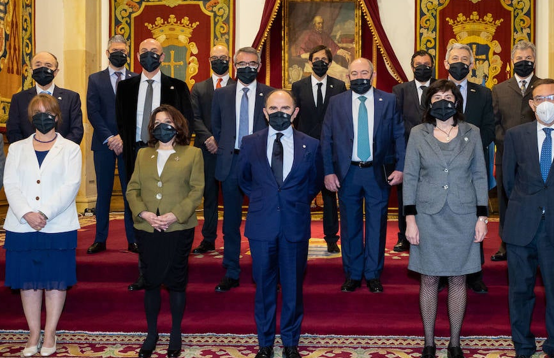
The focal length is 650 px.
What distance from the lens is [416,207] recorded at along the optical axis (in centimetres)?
352

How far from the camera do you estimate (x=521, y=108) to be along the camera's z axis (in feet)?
15.0

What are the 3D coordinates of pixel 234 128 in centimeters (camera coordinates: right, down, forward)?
(-29, -35, 447)

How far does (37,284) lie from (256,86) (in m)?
1.88

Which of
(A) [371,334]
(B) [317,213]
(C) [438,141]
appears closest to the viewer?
(C) [438,141]

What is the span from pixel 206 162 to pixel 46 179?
137 centimetres

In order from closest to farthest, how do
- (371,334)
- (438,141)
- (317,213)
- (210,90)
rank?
1. (438,141)
2. (371,334)
3. (210,90)
4. (317,213)

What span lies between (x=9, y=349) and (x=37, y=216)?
91cm

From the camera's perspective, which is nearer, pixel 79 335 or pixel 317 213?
pixel 79 335

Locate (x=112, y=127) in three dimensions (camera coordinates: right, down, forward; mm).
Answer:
(-1227, -387, 4910)

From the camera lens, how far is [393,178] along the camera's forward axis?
14.0ft

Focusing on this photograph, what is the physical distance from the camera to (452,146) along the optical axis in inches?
136

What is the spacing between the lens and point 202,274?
4.76 m

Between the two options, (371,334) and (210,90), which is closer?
(371,334)

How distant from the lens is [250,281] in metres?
4.66

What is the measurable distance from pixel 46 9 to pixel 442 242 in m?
6.61

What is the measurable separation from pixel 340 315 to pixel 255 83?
1687 mm

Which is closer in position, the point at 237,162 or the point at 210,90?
the point at 237,162

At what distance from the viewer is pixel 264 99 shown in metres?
4.51

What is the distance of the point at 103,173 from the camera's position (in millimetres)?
4965

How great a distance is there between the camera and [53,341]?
3.95 m

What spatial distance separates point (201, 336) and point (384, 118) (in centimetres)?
183

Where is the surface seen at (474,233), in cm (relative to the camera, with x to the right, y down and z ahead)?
(106, 29, 343)
